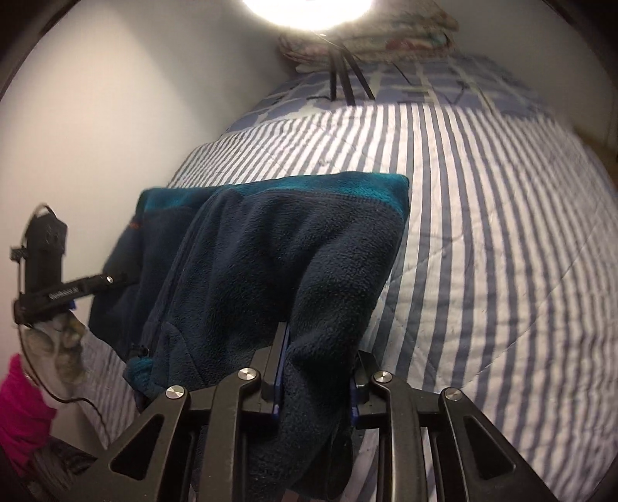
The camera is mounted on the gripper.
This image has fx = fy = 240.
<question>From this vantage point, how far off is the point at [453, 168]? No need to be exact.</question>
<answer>246 millimeters</answer>
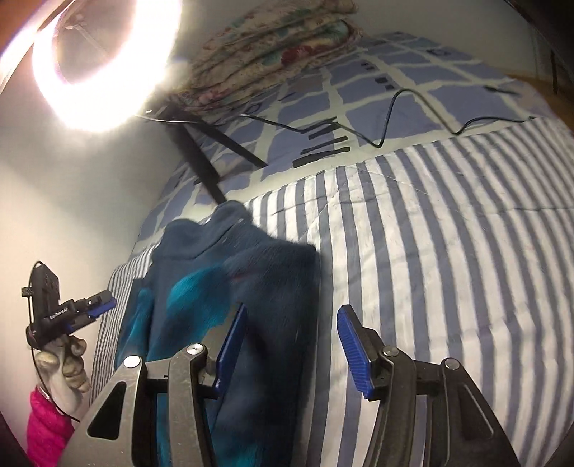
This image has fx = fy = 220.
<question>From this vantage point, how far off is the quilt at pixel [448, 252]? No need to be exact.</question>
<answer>127 millimeters</answer>
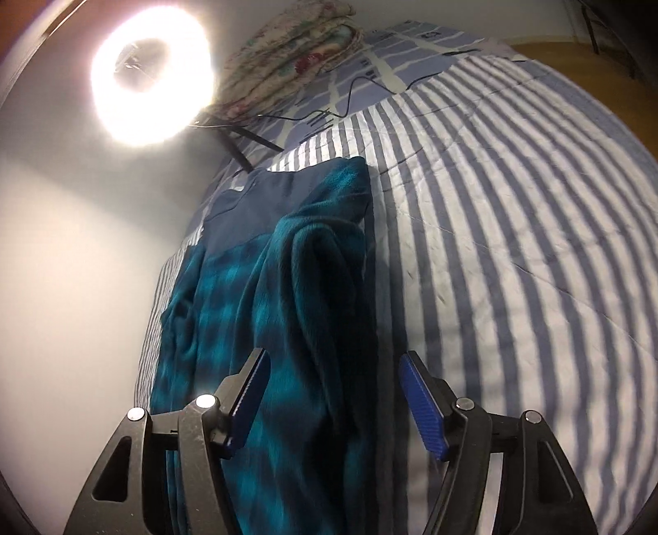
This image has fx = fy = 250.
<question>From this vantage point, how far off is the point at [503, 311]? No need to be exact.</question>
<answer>125 millimeters</answer>
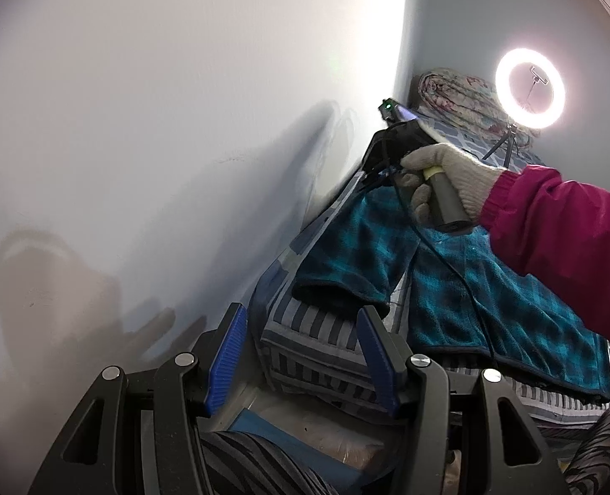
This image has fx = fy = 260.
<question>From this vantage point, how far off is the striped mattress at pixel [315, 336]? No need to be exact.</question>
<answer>253 millimeters</answer>
